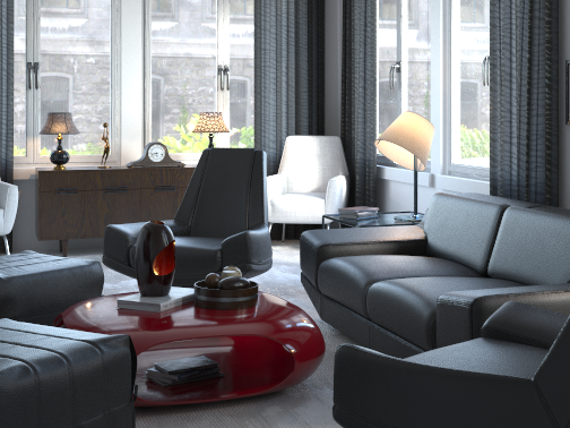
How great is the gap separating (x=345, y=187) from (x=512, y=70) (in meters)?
2.36

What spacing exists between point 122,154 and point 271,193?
1205 mm

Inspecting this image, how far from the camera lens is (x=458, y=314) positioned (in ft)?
11.0

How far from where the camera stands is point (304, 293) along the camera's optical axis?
5685 mm

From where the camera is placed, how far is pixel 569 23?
4.91 metres

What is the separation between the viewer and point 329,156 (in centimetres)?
768

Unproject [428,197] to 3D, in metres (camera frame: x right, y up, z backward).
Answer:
(0.95, 0.11, -6.65)

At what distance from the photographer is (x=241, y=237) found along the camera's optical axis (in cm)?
490

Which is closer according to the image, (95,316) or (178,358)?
(95,316)

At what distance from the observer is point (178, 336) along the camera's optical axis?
11.5 ft

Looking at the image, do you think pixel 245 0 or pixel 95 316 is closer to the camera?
pixel 95 316

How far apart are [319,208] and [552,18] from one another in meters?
2.70

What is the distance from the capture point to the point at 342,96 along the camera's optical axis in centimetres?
778

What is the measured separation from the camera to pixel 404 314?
377 centimetres

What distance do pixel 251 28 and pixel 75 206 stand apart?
198cm

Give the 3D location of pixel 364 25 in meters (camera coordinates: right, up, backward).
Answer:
(0.59, 1.39, -7.31)

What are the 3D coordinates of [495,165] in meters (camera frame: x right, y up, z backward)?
(1.17, 0.26, -5.53)

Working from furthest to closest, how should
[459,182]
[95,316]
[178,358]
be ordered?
[459,182] > [178,358] > [95,316]

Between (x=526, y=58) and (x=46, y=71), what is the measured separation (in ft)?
12.5

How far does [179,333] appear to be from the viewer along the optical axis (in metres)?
3.51

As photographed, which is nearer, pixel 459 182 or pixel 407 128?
pixel 407 128

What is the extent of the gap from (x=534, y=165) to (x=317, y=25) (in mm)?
3218

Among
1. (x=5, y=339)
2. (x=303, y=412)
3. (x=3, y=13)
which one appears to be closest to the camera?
(x=5, y=339)
